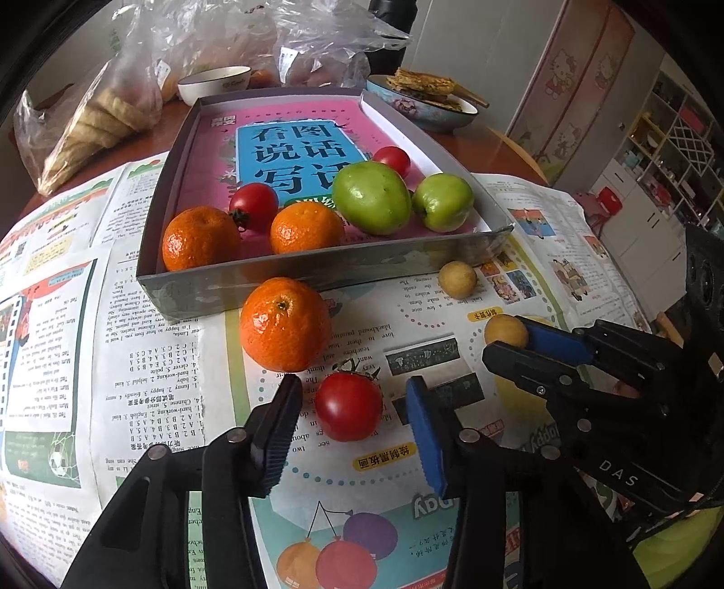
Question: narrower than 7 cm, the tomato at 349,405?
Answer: yes

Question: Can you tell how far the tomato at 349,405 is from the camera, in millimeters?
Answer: 103 mm

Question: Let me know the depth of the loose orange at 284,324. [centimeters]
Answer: 10.3 cm

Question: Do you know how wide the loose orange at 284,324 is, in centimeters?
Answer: 3.9 cm

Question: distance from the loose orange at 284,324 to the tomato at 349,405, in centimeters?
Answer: 4.0 cm

